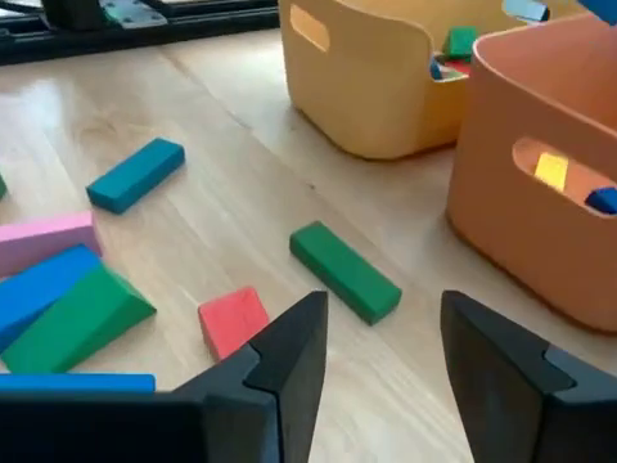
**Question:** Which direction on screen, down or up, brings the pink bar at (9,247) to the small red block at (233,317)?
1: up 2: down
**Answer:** 2

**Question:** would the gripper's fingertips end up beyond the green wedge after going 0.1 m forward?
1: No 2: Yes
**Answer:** 2

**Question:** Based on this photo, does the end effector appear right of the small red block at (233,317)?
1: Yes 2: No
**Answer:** 1

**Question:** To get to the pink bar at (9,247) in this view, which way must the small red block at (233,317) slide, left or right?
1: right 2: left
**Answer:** 2

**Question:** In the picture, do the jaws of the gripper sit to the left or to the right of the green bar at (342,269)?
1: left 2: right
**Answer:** 2

